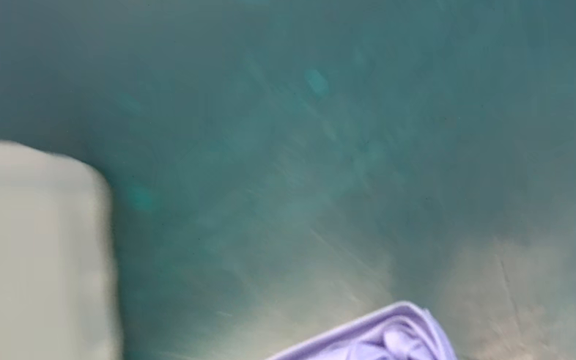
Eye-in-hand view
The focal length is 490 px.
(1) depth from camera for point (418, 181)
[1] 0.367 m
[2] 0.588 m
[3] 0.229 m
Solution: 3
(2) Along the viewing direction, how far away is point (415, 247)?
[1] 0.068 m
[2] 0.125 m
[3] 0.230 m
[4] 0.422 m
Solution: 3
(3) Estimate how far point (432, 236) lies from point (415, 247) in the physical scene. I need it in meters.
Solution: 0.010 m
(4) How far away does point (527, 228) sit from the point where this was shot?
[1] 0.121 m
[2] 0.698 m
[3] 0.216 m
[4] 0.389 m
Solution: 3
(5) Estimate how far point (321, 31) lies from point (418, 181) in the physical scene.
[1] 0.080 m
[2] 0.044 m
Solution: 1
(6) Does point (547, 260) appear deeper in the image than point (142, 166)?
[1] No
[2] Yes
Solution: 1
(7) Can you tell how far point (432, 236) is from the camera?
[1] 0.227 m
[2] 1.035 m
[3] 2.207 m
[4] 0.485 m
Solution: 1
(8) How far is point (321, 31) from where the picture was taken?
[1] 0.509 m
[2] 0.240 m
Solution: 2
